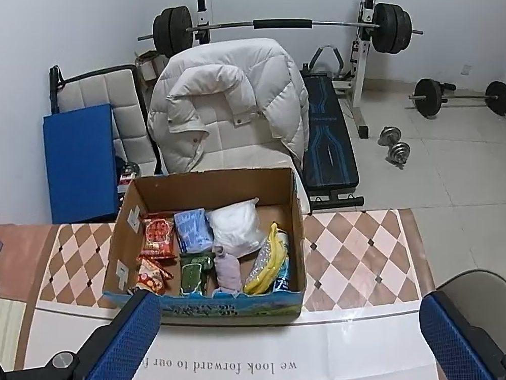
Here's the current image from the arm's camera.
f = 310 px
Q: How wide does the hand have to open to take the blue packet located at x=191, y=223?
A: about 6.8 centimeters
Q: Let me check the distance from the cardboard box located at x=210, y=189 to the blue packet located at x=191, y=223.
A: about 8.2 centimeters
